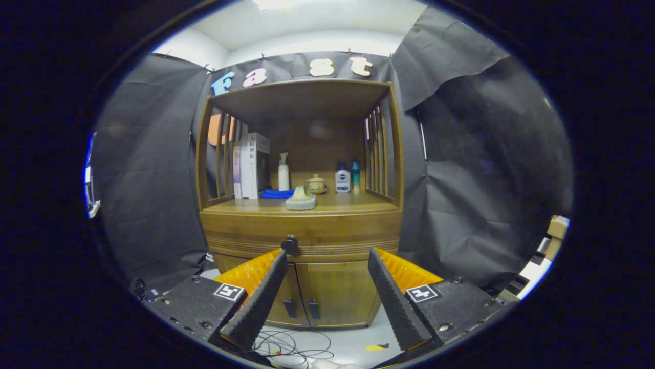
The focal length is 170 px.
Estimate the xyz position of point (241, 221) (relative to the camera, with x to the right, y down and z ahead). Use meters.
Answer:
(-0.172, 0.075, 0.274)

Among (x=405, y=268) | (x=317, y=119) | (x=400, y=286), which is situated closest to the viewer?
(x=400, y=286)

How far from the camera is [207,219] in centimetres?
26.6

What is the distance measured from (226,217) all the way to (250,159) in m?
0.212

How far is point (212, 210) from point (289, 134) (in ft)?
1.330

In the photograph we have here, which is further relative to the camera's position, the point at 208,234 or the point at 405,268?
the point at 208,234

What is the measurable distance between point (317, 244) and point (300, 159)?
37.6 cm

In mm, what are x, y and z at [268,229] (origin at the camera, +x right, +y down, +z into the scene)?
(-117, 91, 279)

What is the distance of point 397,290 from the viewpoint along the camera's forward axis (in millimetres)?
71

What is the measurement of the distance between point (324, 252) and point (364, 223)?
3.85 inches

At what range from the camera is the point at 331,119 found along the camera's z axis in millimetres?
553

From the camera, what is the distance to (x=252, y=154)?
414 millimetres

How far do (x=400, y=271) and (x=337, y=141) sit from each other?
540 mm

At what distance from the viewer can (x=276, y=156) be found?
21.90 inches

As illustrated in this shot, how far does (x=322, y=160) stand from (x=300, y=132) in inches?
5.66

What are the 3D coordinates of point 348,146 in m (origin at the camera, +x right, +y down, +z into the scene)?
(0.057, -0.164, 0.574)

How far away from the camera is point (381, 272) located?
9.9cm

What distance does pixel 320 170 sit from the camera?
575 mm

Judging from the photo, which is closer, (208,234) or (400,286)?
(400,286)

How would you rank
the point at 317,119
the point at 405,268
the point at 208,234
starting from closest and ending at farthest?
the point at 405,268, the point at 208,234, the point at 317,119

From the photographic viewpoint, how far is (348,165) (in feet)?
1.905

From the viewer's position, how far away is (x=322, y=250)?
0.287 meters

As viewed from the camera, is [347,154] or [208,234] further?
[347,154]
